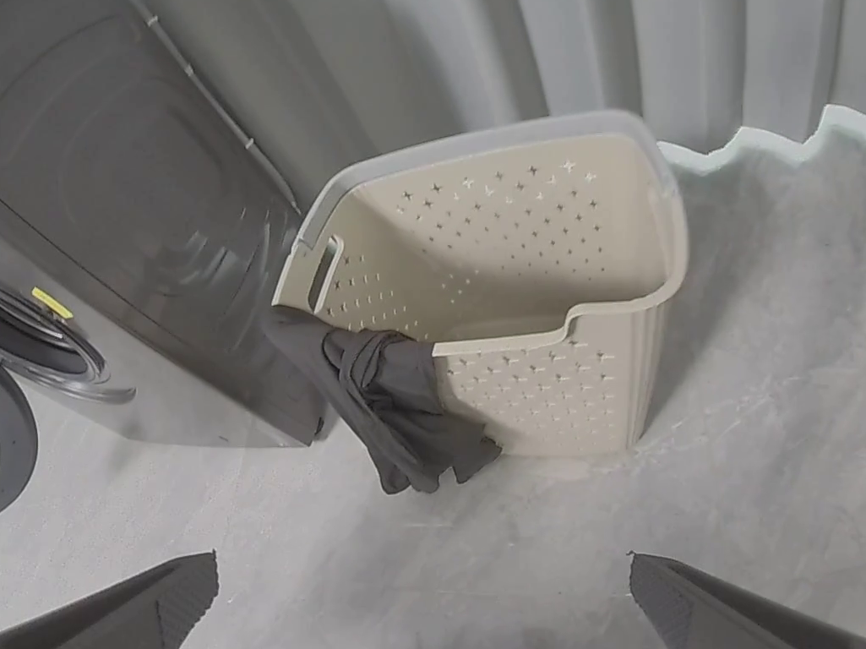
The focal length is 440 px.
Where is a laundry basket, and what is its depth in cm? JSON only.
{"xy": [528, 247], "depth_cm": 59.0}
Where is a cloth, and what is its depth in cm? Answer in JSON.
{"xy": [376, 378], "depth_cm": 40.1}
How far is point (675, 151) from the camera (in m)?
0.769
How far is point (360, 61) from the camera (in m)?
0.690
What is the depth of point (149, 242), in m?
0.501
